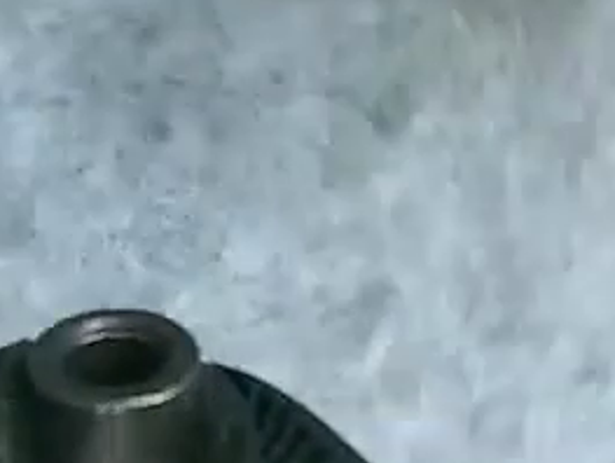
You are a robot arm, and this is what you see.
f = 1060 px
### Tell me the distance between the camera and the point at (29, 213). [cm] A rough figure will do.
Approx. 13 cm.

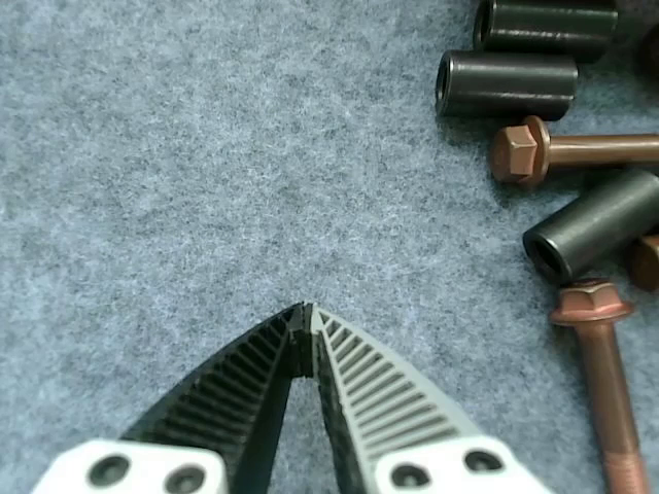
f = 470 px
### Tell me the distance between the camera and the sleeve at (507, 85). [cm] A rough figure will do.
Approx. 12 cm.

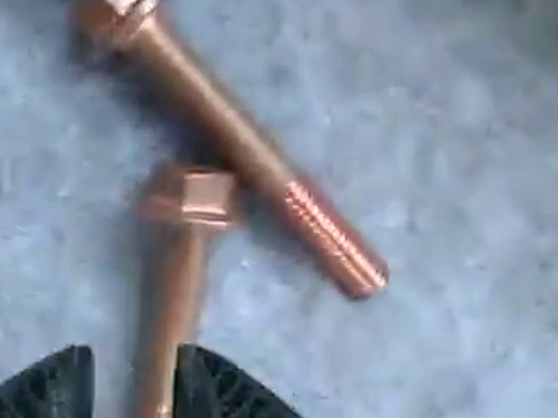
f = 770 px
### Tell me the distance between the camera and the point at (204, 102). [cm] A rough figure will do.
Approx. 13 cm.

